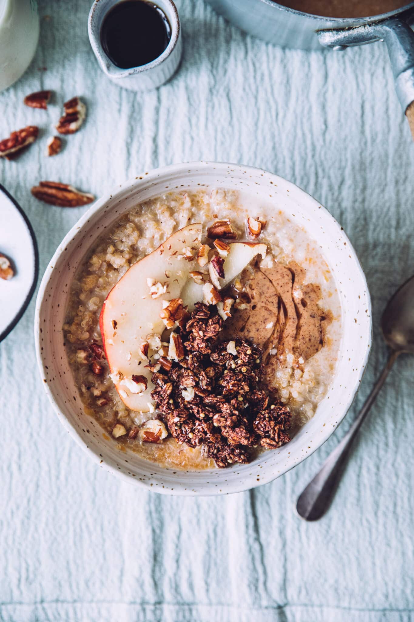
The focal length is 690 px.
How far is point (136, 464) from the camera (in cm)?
33.4
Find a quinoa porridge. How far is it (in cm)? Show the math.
Position in the image: (207, 332)
Edges: (130, 449), (277, 205)
Apparent size = √((277 − 130)² + (449 − 205)²) = 285 px
Actual size ≈ 13.6 cm
Depth = focal length × actual size ÷ apparent size = 690 × 13.6 ÷ 285 = 32.9 cm
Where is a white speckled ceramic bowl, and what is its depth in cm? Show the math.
Position in the image: (348, 348)
Edges: (45, 383), (362, 274)
Apparent size = √((362 − 45)² + (383 − 274)²) = 335 px
Actual size ≈ 16.0 cm
Depth = focal length × actual size ÷ apparent size = 690 × 16.0 ÷ 335 = 33.0 cm
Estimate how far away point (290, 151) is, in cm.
38.4
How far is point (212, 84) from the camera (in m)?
0.388
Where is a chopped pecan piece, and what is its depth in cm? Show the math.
Position in the image: (61, 195)
Edges: (31, 189), (93, 200)
Apparent size = √((93 − 31)² + (200 − 189)²) = 63 px
Actual size ≈ 3.4 cm
Depth = focal length × actual size ÷ apparent size = 690 × 3.4 ÷ 63 = 37.2 cm
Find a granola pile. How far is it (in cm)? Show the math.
Position in the image: (218, 393)
Edges: (180, 327), (250, 456)
Apparent size = √((250 − 180)² + (456 − 327)²) = 147 px
Actual size ≈ 6.8 cm
Depth = focal length × actual size ÷ apparent size = 690 × 6.8 ÷ 147 = 31.9 cm
